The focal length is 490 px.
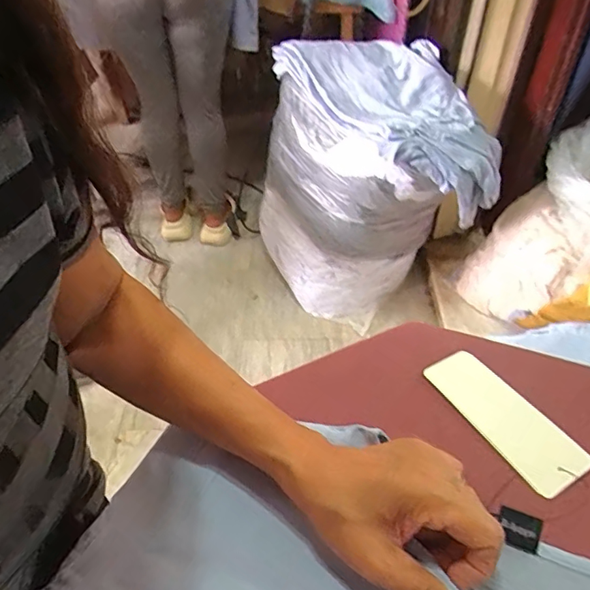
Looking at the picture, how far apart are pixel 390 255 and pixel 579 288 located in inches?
19.50

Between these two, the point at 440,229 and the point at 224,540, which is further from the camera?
the point at 440,229

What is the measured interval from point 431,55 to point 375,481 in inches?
47.80

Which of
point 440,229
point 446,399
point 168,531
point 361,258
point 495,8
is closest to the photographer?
point 168,531

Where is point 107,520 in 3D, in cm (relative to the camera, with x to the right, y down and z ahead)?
(-12.9, 15.5, 33.8)

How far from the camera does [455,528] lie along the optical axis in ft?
0.883

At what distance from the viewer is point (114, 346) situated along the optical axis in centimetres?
35.0

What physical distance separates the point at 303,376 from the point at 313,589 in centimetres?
15.4

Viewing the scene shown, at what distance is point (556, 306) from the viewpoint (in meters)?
1.249

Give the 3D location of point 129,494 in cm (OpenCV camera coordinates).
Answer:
(-11.7, 14.2, 35.0)

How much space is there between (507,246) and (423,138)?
47.9 cm

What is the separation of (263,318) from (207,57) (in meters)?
0.768

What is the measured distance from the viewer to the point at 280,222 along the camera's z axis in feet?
5.026

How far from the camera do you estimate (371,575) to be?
10.93 inches

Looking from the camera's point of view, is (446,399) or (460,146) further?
(460,146)

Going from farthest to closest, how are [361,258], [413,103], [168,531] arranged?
1. [361,258]
2. [413,103]
3. [168,531]

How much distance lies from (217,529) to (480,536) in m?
0.161

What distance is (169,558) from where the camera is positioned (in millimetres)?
313

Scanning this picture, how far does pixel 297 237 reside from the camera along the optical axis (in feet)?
4.869

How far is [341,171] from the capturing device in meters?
1.207

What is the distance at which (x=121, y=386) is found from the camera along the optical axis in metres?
0.366

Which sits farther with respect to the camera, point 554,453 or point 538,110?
point 538,110

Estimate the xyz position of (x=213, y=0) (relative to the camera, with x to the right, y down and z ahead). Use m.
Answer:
(-0.215, -0.780, 1.303)
